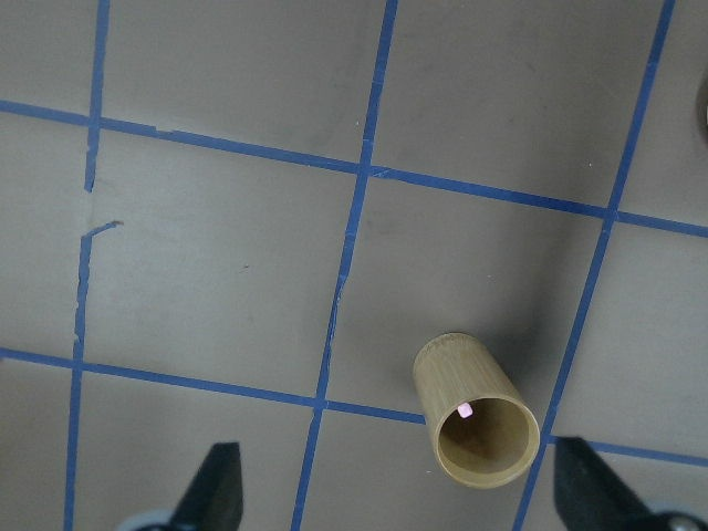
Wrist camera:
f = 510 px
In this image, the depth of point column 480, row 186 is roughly 47.5 cm.
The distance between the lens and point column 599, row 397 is 52.5 cm.
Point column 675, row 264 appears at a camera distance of 49.4 cm.
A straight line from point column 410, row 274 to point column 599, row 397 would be 23.4 cm long.
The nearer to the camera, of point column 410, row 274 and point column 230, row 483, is point column 230, row 483.
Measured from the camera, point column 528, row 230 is 48.5 cm away.
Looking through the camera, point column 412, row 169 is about 47.1 cm away.
